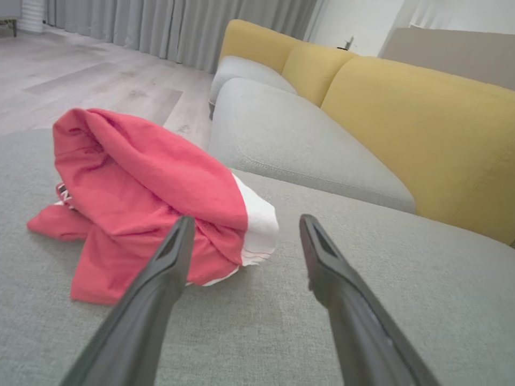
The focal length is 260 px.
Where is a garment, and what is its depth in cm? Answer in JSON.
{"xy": [139, 203], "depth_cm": 18.9}
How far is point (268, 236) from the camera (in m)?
0.207
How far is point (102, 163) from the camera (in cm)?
20.5
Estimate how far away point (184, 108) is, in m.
1.839
